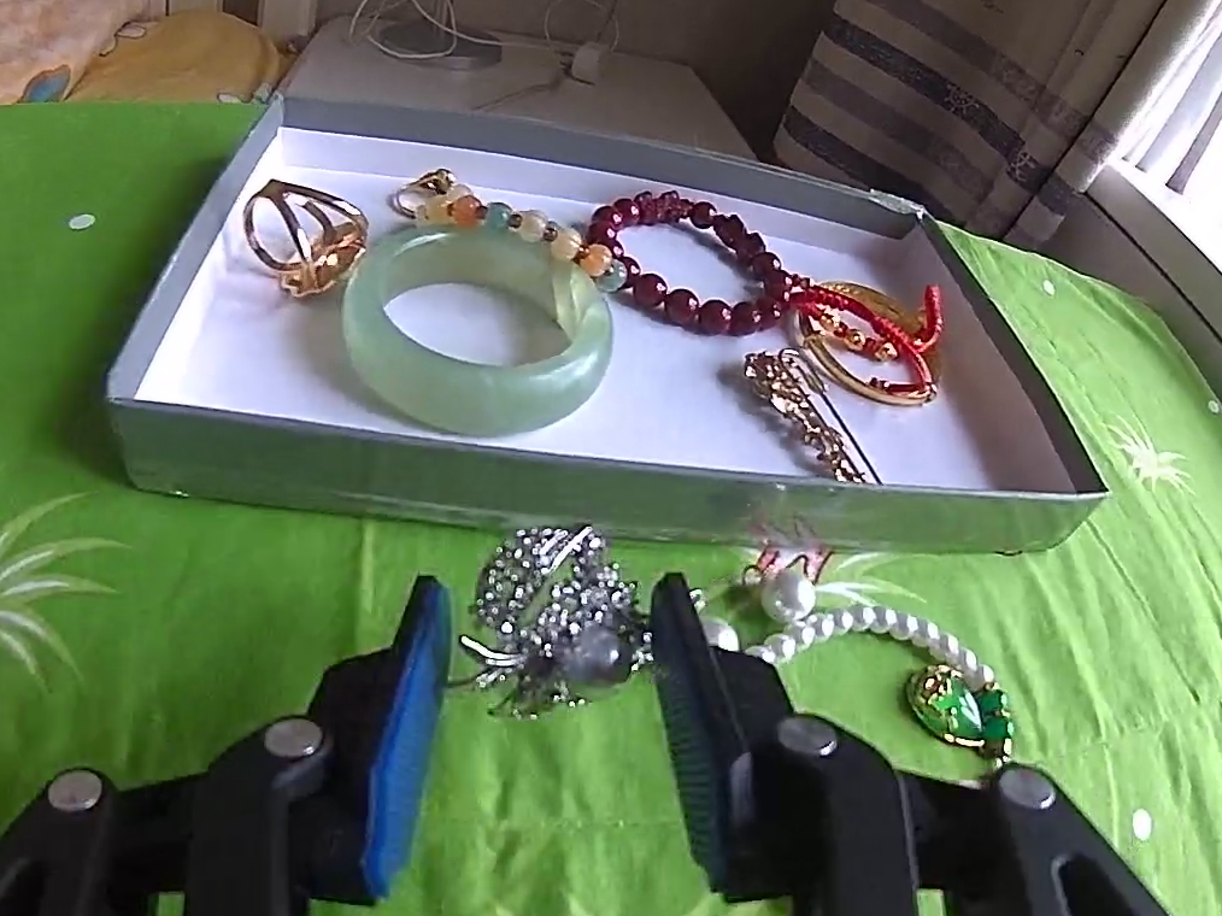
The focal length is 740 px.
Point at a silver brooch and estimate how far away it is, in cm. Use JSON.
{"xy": [554, 610], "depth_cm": 11.4}
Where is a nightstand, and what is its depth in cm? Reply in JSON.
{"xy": [505, 68], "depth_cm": 78.6}
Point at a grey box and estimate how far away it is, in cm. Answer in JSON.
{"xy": [433, 467], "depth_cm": 15.6}
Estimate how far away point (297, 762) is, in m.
0.07
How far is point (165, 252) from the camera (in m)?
0.22
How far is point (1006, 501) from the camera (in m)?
0.18
